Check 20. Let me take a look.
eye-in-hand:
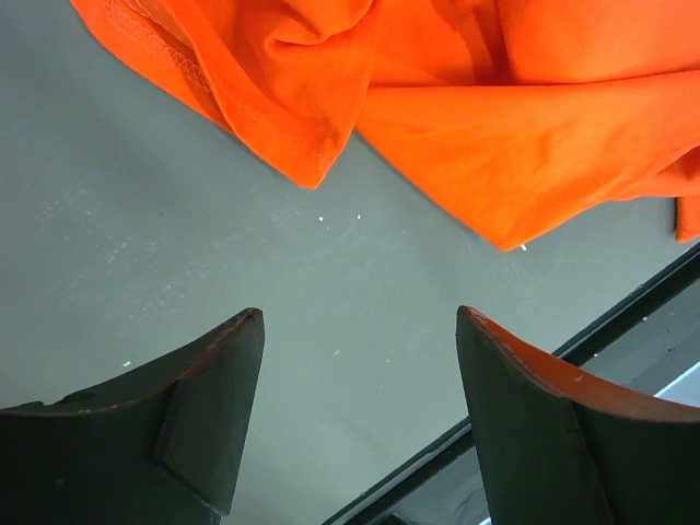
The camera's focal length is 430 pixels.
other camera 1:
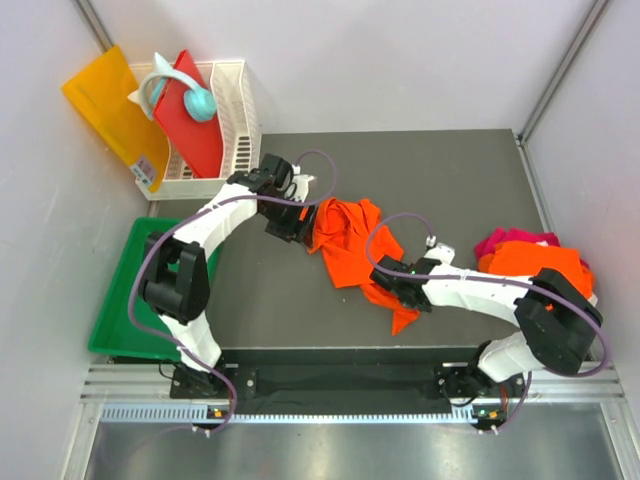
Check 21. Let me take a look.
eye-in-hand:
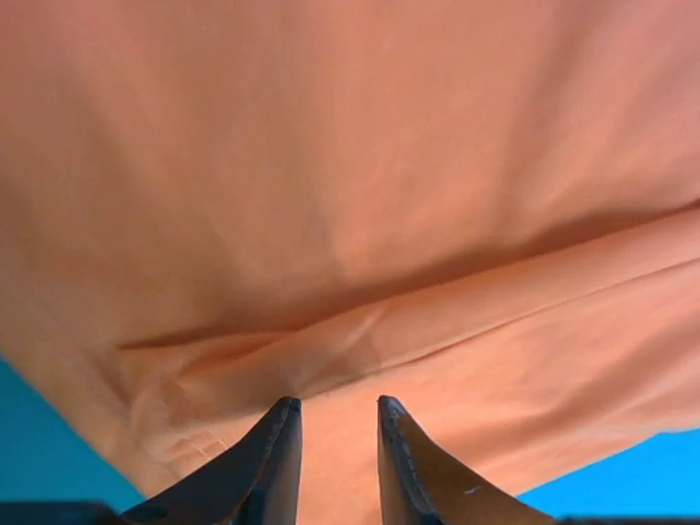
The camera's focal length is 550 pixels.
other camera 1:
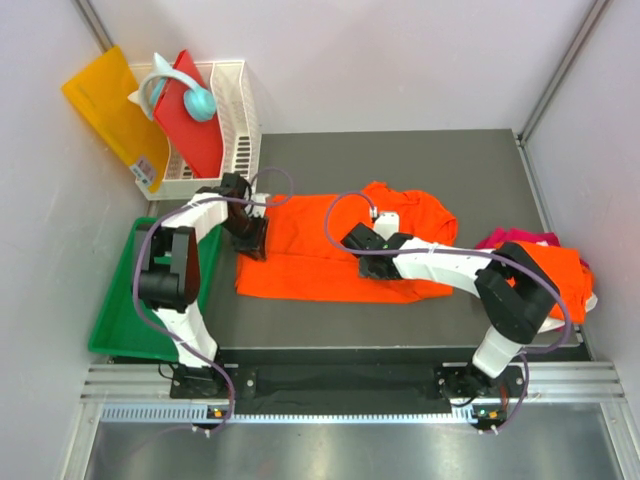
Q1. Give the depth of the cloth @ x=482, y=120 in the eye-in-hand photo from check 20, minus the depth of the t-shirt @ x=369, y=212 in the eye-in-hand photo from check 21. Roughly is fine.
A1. 5cm

